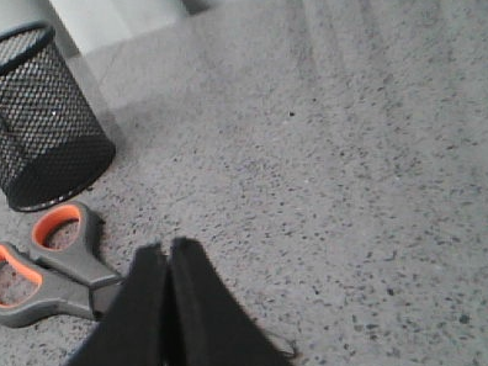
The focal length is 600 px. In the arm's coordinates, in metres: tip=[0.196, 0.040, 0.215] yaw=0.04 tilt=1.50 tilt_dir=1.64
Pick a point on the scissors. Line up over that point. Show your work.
Scissors: at (74, 284)
Spot straight below the gripper: below the image
Offset right in the image ~ -0.091 m
Offset up in the image ~ 0.140 m
Image right, in the arm's axes = (cos(yaw), sin(yaw)) = (cos(0.04), sin(0.04)) = (0.999, 0.040)
Image up, in the arm's axes = (-sin(yaw), cos(yaw)) = (-0.040, 0.999)
Move = offset right * image right + offset up * image up = -0.091 * (0.999, 0.040) + 0.140 * (-0.040, 0.999) = (-0.097, 0.136) m
Target = tip + move = (0.196, 0.040) + (-0.097, 0.136) = (0.099, 0.176) m
Distance to move = sqrt((-0.097)**2 + 0.136**2) = 0.167 m
Already lined up (within 0.02 m)? 0.167 >= 0.02, so no
